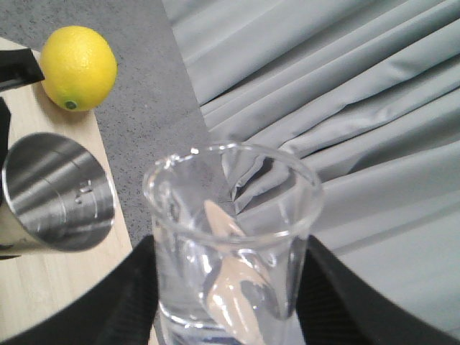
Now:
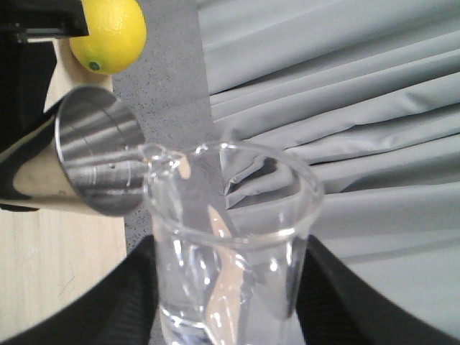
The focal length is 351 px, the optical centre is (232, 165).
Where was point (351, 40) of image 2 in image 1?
[326, 22]
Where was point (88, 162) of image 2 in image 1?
[56, 201]
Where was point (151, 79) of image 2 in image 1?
[136, 104]
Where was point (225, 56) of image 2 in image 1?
[207, 65]
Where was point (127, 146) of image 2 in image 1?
[90, 180]
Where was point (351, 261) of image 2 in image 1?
[372, 240]
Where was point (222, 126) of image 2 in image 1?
[218, 133]
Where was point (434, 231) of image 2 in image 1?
[449, 193]
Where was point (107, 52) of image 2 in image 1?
[79, 89]
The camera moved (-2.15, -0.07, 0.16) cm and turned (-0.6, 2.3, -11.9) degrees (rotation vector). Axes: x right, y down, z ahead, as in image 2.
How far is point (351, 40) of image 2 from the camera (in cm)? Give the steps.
In image 1: (326, 22)
Lens distortion: small
With the camera's turn undone = (326, 22) rotated by (0.6, -2.3, 11.9) degrees = (339, 40)
Shift in x = 339 - 351 = -12 px
Pixels from centre = 339 - 232 = 107 px
Depth = (focal length · move right - pixels from centre · move ahead) / shift = (351 · (-2.15) - 107 · 0.16) / (-12) = (-754.65 - 17.12) / (-12) = -771.77 / (-12) = 64.3 cm
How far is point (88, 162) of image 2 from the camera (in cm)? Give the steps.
In image 1: (56, 201)
Lens distortion: small
With the camera's turn undone = (56, 201) rotated by (0.6, -2.3, 11.9) degrees = (35, 159)
Shift in x = 35 - 88 = -53 px
Pixels from centre = 35 - 232 = -197 px
Depth = (focal length · move right - pixels from centre · move ahead) / shift = (351 · (-2.15) - (-197) · 0.16) / (-53) = (-754.65 - (-31.52)) / (-53) = -723.13 / (-53) = 13.6 cm
